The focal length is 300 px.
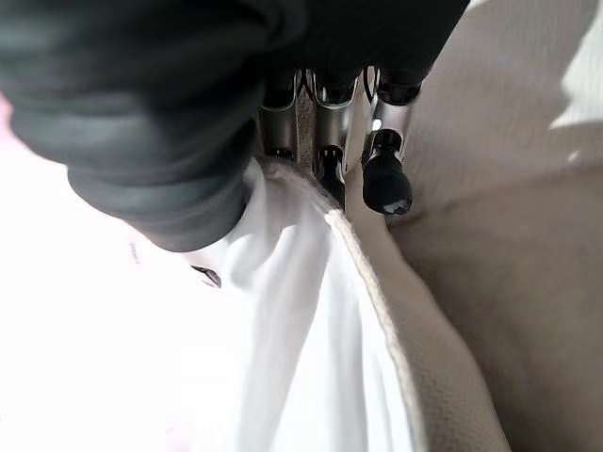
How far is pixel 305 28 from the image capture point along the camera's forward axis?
0.289 ft

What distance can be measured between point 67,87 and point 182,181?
0.035 metres

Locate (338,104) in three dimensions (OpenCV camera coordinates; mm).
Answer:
(22, -57, 127)

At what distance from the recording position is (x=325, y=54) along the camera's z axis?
9.7 cm

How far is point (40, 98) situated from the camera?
0.217 ft

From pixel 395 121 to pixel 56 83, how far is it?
0.389 feet

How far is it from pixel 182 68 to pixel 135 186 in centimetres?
4.1

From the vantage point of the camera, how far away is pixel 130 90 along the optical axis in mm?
65

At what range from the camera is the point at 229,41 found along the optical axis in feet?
0.225

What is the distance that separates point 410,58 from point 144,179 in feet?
0.321

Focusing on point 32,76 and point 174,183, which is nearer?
point 32,76

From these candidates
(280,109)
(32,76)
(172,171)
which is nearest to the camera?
(32,76)

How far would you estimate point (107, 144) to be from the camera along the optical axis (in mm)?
76

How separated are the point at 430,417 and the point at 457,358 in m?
0.031

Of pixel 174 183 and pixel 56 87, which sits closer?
pixel 56 87

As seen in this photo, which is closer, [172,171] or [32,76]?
[32,76]

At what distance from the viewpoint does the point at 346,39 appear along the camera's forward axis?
9.3 centimetres

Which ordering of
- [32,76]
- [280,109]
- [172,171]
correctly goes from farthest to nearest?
[280,109]
[172,171]
[32,76]

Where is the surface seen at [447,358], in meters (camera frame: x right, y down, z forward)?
(0.061, 0.045, 0.115)

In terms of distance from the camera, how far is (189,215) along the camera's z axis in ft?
0.343

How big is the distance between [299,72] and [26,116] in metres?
0.090

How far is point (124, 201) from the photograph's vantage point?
96 mm

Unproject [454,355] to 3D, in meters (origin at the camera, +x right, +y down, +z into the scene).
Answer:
(0.066, 0.046, 0.118)
